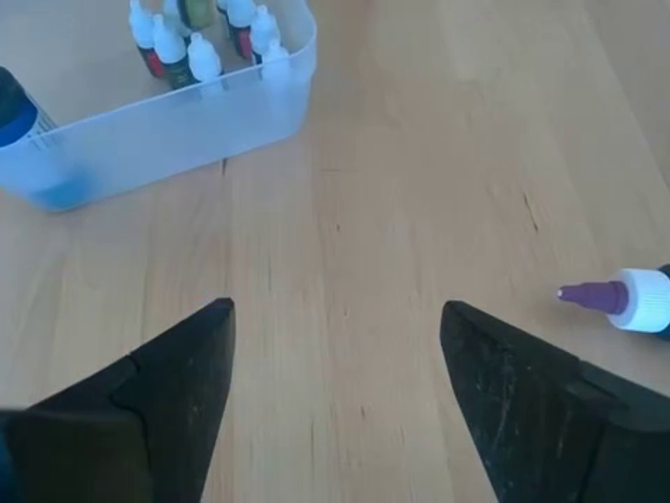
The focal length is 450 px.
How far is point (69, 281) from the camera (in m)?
0.244
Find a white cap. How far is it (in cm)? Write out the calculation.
Location: (648, 315)
Endpoints: (639, 330), (648, 270)
Size in pixels = √((648 - 639)² + (330 - 270)²) = 61 px
Real size ≈ 2.6 cm
Depth = focal length · real size / size in pixels = 450 · 2.6 / 61 = 19.2 cm
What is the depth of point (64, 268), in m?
0.248
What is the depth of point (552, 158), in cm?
25.1
